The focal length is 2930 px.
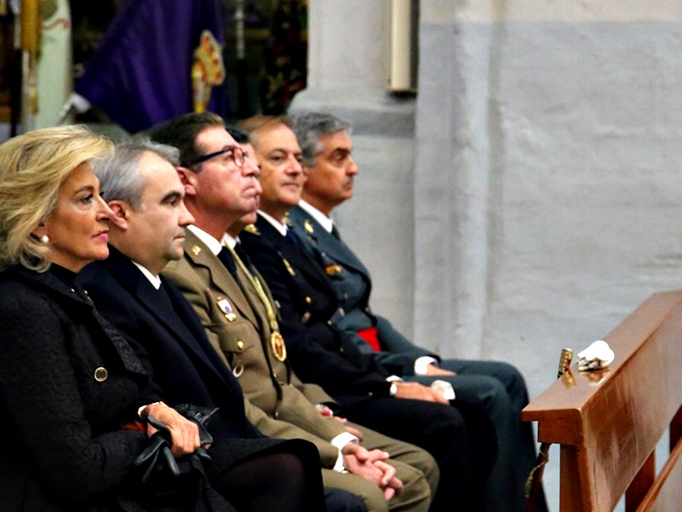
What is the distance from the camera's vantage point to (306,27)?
16.7 meters

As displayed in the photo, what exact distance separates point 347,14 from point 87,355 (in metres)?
6.37

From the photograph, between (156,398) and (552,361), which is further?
(552,361)

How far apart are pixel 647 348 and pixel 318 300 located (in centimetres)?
175

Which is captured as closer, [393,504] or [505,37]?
[393,504]

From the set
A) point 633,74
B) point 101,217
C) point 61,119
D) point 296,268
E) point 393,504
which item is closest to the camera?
point 101,217

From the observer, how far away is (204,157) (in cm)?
763

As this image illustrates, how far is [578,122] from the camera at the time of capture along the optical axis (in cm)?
1095

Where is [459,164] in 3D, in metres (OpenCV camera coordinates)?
(0.45, -0.35, 11.26)

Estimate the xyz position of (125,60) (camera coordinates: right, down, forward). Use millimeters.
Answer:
(-998, -901, 13550)

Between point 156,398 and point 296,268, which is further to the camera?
point 296,268

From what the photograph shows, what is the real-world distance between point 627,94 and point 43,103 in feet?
15.6

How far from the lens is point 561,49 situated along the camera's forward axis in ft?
36.0

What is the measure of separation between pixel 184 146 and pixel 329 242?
5.62 ft

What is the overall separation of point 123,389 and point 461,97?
568 centimetres

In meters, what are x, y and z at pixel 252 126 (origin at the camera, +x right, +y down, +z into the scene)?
(-0.27, -0.39, 8.91)

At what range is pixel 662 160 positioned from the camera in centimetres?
1081

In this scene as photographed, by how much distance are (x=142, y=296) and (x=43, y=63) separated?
8.63 m

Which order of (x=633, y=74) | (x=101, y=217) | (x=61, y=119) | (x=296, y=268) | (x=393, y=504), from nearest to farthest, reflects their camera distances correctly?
(x=101, y=217)
(x=393, y=504)
(x=296, y=268)
(x=633, y=74)
(x=61, y=119)

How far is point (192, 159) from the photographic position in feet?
25.1

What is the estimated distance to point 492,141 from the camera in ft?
36.9

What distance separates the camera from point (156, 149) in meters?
6.83

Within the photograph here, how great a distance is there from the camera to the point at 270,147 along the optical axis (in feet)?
28.6
